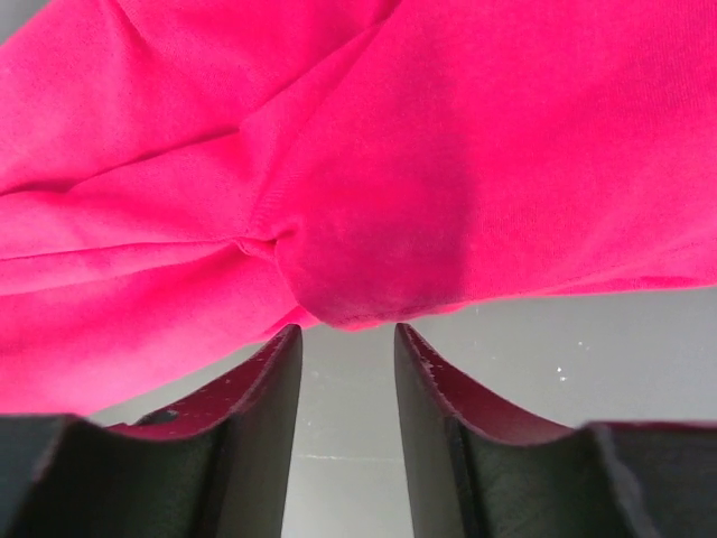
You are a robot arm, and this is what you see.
Find the distance between the shirt located at (370, 258) and the camera. Use cm. Tell me briefly.
The shirt located at (370, 258) sits about 12.9 centimetres away.
Distance of the spot at (110, 433) relative to the shirt located at (370, 258), in cm? Tell me briefly.
It comes to 9.6 centimetres.
In the actual world, the spot at (435, 451) is how far from the spot at (692, 396), in cm? Tell me briefly.
Around 15.5 centimetres.
The spot at (351, 274): how much farther than the spot at (435, 451), in cm? Tell me briefly.
Close to 5.4 centimetres.
How far is the spot at (155, 188) located from the spot at (351, 274), in cm? Tell me briefly.
I get 7.6 centimetres.
Please compute the straight-line distance between the spot at (436, 82) and the spot at (332, 232). Use cm. Tell me briefly.
I'd say 5.0 centimetres.
Depth of the spot at (155, 188) from the viewer, in cm? Tell me briefly.
Close to 15.0 centimetres.
